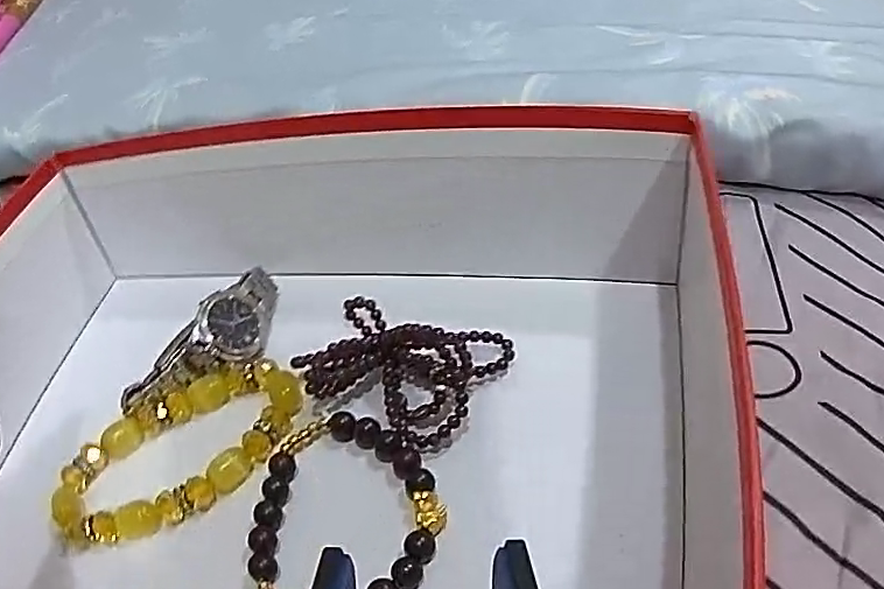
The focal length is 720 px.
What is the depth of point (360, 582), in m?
0.176
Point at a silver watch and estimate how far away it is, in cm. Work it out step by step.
Location: (227, 328)
Endpoints: (125, 390), (275, 301)
Apparent span = √((275 - 125)² + (390 - 301)²) = 174 px
Physical span ≈ 5.9 cm
Depth = focal length × physical span / apparent span = 720 × 5.9 / 174 = 24.4 cm
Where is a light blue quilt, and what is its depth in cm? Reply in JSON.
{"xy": [869, 22], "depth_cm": 29.7}
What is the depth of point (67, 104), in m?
0.334
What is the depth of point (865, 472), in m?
0.173
